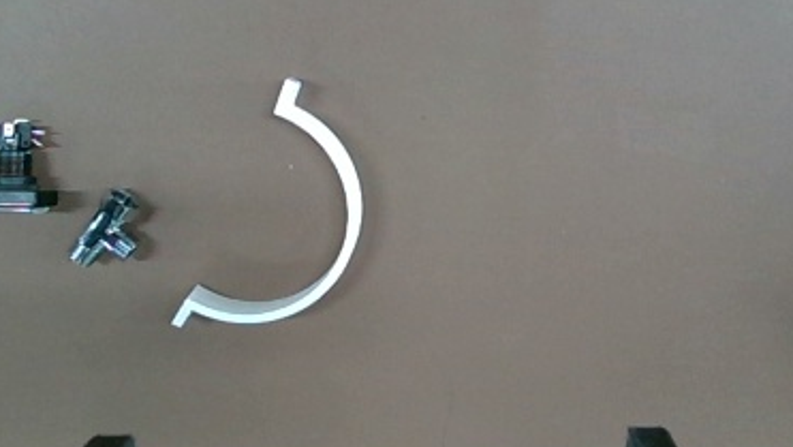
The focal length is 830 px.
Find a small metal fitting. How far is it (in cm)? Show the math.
Pixel: (11, 193)
Edges: (11, 120), (11, 210)
Span in the image = 210 - 120 = 90 px
Physical span ≈ 6.3 cm
Depth = focal length * physical span / span in the image = 830 * 6.3 / 90 = 58.1 cm
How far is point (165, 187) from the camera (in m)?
0.593
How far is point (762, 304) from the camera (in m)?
0.600
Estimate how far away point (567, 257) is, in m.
0.597
